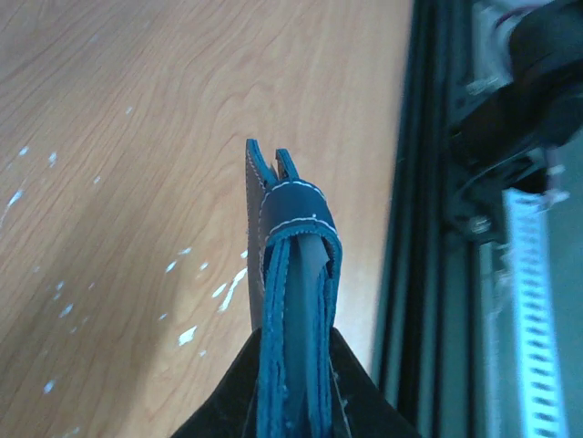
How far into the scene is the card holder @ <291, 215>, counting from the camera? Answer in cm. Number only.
8.4
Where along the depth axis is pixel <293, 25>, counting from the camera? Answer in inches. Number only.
14.5
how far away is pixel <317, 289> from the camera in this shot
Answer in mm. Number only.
80
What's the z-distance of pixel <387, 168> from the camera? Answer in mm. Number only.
328
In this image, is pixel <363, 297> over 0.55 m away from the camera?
No
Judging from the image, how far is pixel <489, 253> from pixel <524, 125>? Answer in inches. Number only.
4.5
